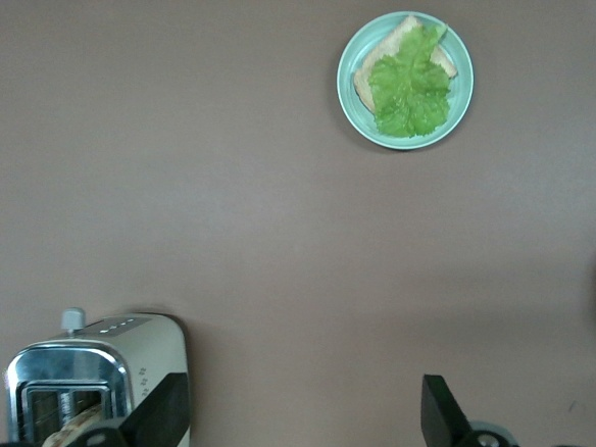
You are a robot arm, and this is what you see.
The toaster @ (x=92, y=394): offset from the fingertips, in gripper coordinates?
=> 0.277 meters left / 0.140 meters down / 0.298 meters forward
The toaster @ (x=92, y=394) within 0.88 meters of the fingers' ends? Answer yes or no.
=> yes
